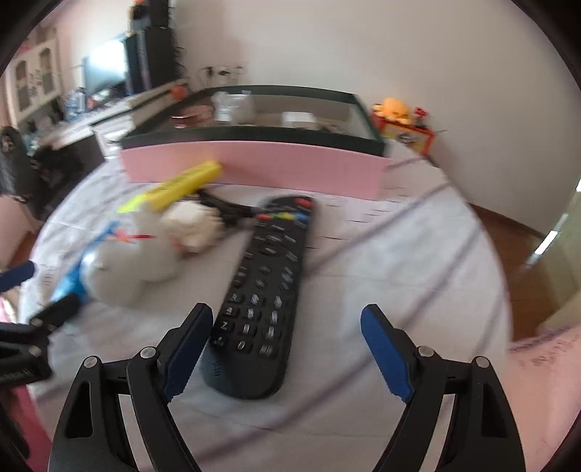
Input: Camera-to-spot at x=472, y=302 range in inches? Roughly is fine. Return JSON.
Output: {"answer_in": 5}
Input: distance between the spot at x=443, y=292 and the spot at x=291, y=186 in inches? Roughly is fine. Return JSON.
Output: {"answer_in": 6}
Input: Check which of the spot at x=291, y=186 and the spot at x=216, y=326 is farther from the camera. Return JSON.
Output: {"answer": "spot at x=291, y=186"}
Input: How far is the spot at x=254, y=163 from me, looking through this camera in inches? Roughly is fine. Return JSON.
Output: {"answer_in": 8}
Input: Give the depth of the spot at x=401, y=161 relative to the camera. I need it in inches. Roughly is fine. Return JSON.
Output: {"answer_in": 10}
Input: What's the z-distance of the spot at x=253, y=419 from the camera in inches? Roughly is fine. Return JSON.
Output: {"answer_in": 3}
